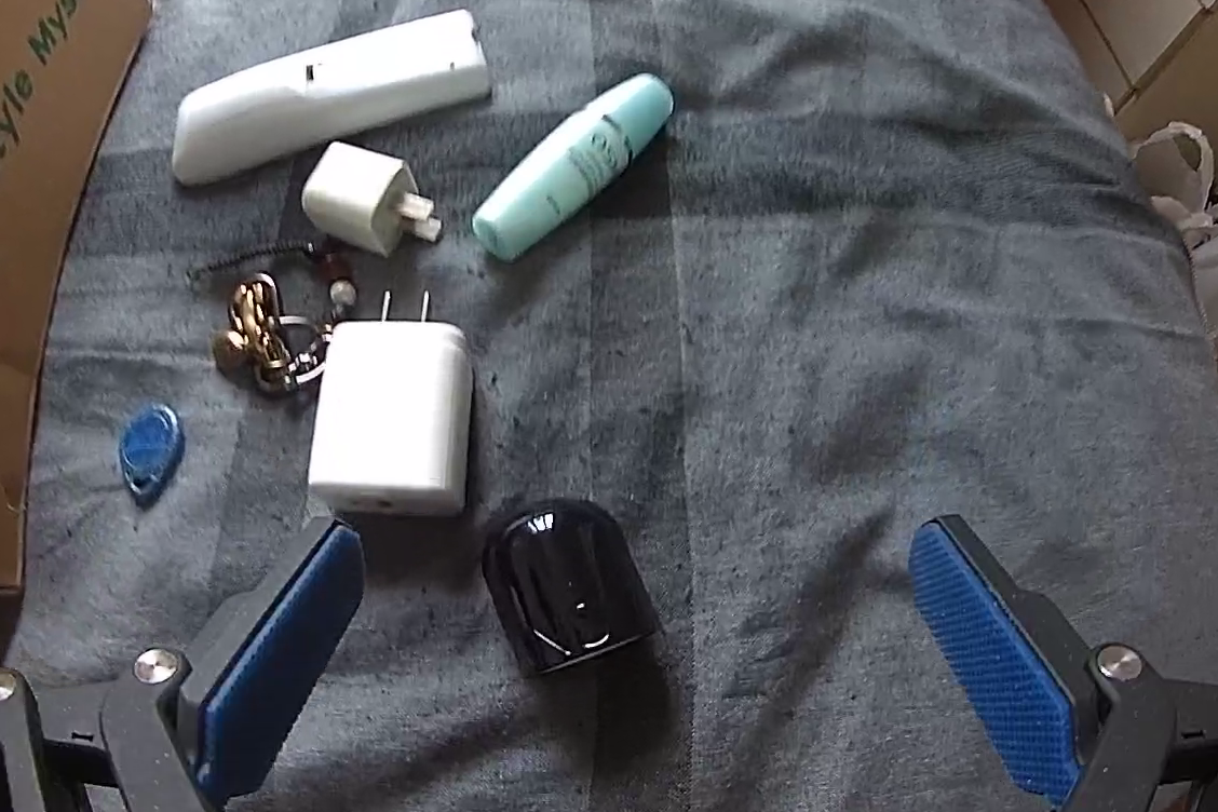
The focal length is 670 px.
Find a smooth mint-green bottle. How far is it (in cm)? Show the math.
Position in the image: (597, 138)
Edges: (548, 135), (598, 192)
Span in the image = sqrt((598 - 548)^2 + (192 - 135)^2) = 76 px
Actual span: about 2.5 cm
Depth = focal length * actual span / span in the image = 670 * 2.5 / 76 = 22.0 cm
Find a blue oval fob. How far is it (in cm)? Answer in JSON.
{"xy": [153, 441], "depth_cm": 17.1}
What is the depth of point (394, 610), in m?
0.16
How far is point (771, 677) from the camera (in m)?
0.16
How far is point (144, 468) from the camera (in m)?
0.17
